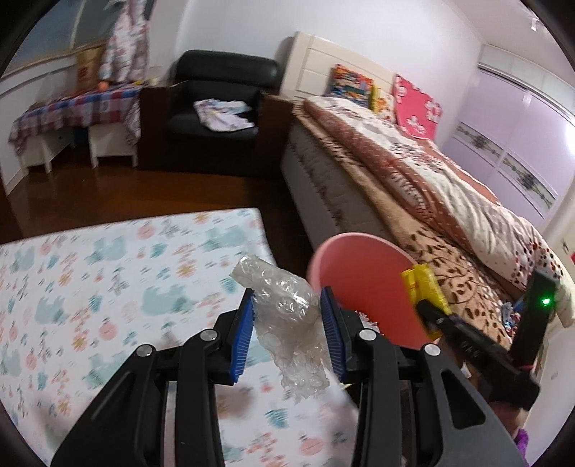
[request] Which lies at a shorter distance from the camera: point (x=155, y=280) or point (x=402, y=80)?
a) point (x=155, y=280)
b) point (x=402, y=80)
[reply] a
[request] Which lies at a shorter distance from the camera: point (x=117, y=243) or point (x=205, y=209)?
a) point (x=117, y=243)
b) point (x=205, y=209)
[reply] a
[request] Which lies at a shorter distance from the camera: point (x=109, y=177) or point (x=245, y=330)?
a) point (x=245, y=330)
b) point (x=109, y=177)
[reply] a
